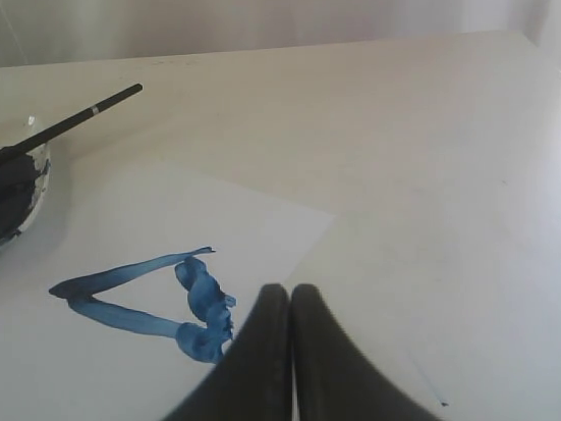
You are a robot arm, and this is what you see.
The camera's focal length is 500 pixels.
Length of the straight line joining the surface at <137, 82> and the surface at <388, 88>?
Options: 32.4cm | 53.1cm
Answer: 32.4cm
Can you tell how far the surface at <554, 157> is from the camera?
Options: 43.6cm | 23.9cm | 79.6cm
Answer: 43.6cm
What's the camera depth reading for the surface at <388, 88>?
Options: 57.6cm | 164.8cm | 34.1cm | 97.5cm
Answer: 57.6cm
The surface at <461, 399> or the surface at <318, 44>, farther from camera?
Options: the surface at <461, 399> | the surface at <318, 44>
Answer: the surface at <318, 44>
How far from the camera would you say the surface at <61, 11> is?
Options: 45.6cm | 79.1cm | 15.2cm | 26.3cm
Answer: 79.1cm
I'm wondering how far the surface at <61, 11> is from the surface at <461, 399>.
Options: 80.0cm | 17.0cm | 7.8cm | 36.8cm
Answer: 80.0cm
From where this photo was taken, how far away is the surface at <137, 82>?
Options: 65.7cm | 111.0cm
Answer: 65.7cm
Looking at this photo, what's the depth of the surface at <259, 152>?
Options: 30.6cm | 19.3cm | 48.6cm
Answer: 48.6cm
